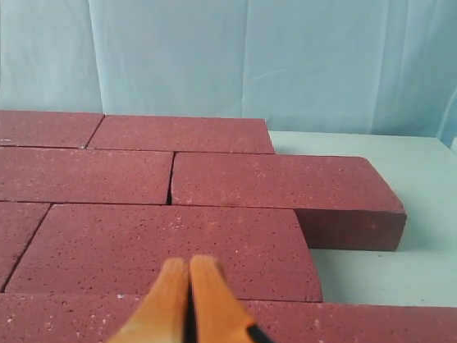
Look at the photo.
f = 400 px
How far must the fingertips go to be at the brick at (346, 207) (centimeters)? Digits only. 32.1
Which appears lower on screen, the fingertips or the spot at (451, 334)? the spot at (451, 334)
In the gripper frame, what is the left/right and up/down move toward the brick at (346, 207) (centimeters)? right 15.5 and down 9.5
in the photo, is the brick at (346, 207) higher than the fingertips yes
